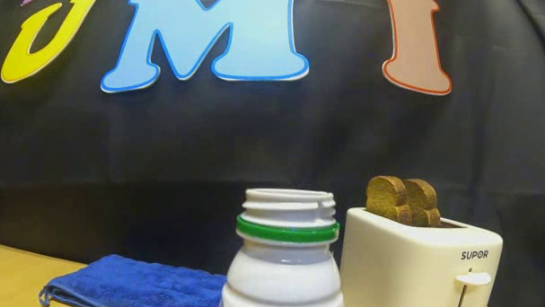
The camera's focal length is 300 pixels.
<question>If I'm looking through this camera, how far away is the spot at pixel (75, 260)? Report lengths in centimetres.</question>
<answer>44.4</answer>
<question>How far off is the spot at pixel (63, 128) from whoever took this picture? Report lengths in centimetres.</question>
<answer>44.2</answer>
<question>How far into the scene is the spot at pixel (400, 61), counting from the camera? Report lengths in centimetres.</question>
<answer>43.7</answer>
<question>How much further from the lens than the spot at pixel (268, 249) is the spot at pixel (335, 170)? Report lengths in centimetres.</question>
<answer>33.4</answer>
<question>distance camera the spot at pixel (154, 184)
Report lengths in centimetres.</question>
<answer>42.8</answer>
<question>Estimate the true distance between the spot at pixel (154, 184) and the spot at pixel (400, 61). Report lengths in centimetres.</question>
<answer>46.7</answer>
